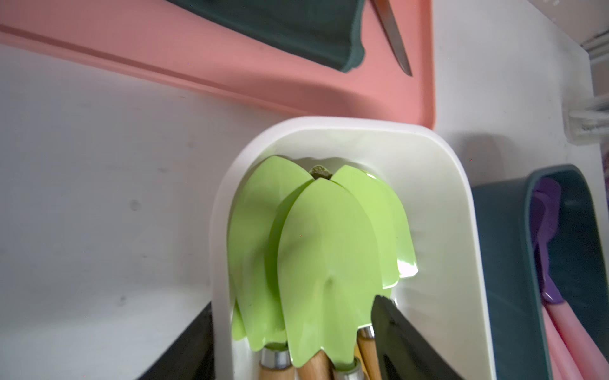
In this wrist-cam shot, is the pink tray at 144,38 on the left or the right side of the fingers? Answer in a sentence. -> To line up with the pink tray at 144,38, the gripper must shift left.
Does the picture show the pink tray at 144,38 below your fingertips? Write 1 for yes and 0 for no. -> 0.
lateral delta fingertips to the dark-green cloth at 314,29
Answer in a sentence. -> For the fingers to line up with the dark-green cloth at 314,29, the hand should shift 1.1 cm to the right.
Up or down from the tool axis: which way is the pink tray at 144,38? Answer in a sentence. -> In the end effector's frame, pointing straight at the pink tray at 144,38 requires the gripper to move up.
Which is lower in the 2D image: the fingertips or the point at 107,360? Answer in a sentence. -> In the 2D image, the point at 107,360 appears lower than the fingertips.
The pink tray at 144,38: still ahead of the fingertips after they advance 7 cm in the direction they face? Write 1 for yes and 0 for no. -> 1
